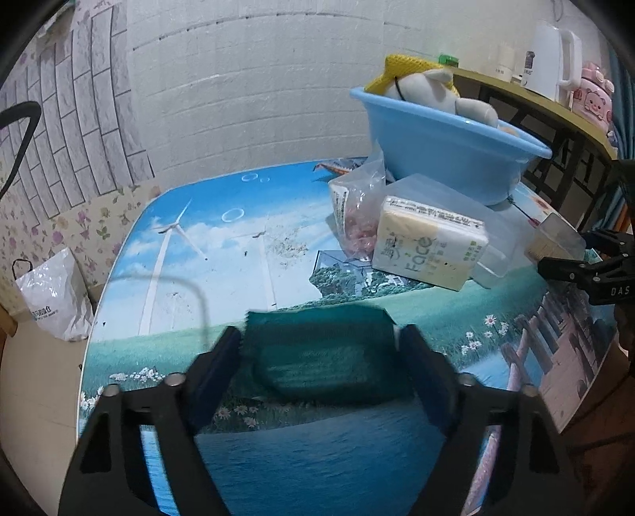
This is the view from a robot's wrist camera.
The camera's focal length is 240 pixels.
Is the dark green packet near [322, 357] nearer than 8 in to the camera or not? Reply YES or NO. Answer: YES.
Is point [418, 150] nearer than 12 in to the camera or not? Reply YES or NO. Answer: YES.
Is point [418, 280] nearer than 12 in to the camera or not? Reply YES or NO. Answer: YES.
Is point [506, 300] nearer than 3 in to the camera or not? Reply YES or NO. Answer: NO.
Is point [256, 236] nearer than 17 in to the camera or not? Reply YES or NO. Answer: YES.
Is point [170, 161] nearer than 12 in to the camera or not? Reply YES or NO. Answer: NO.
